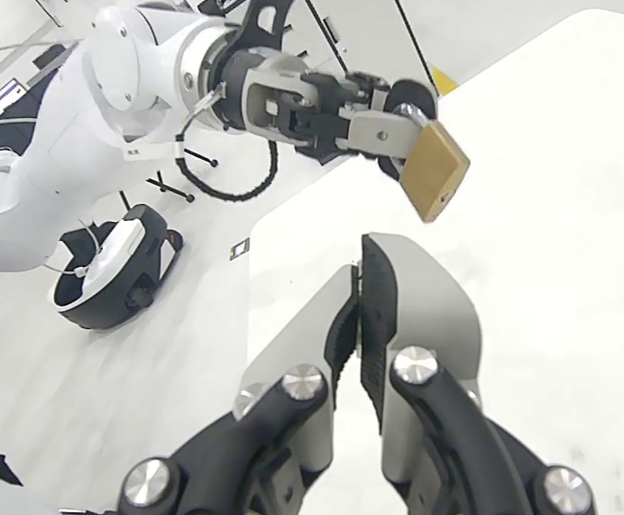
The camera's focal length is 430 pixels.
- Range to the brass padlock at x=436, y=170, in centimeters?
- 22.0 cm
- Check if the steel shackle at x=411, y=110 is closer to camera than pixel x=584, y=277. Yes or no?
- Yes
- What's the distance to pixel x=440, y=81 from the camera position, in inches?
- 91.9 in
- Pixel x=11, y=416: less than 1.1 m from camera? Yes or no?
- No
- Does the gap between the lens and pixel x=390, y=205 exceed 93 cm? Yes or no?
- No
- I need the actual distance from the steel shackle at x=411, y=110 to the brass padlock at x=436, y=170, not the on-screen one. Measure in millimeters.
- 41 mm
